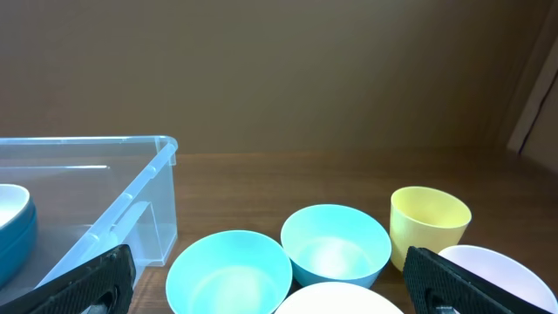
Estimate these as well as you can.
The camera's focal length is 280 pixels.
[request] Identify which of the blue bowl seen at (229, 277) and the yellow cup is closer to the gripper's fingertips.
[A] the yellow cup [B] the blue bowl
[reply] B
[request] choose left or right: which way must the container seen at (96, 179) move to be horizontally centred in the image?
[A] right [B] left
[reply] A
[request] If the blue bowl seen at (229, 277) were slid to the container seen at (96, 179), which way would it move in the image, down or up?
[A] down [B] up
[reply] B
